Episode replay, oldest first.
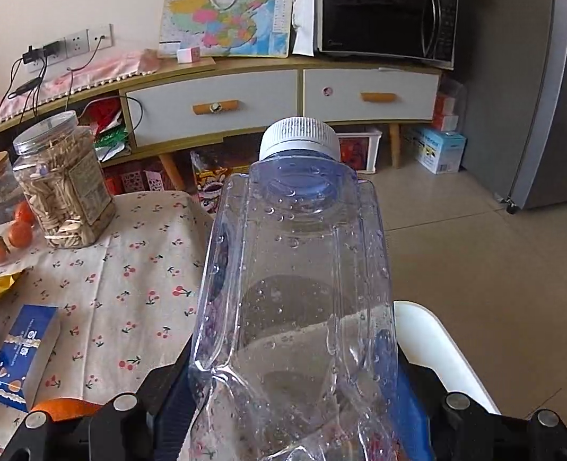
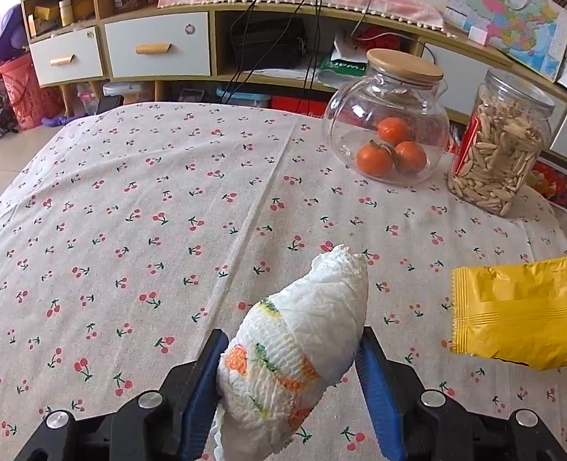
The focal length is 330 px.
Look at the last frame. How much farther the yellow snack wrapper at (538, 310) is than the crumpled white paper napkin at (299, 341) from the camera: 7 centimeters.
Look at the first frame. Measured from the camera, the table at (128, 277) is 31 centimeters away.
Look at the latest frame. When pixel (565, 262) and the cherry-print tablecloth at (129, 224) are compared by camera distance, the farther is the cherry-print tablecloth at (129, 224).
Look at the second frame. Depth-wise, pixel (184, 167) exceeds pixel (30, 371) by 16 centimeters.
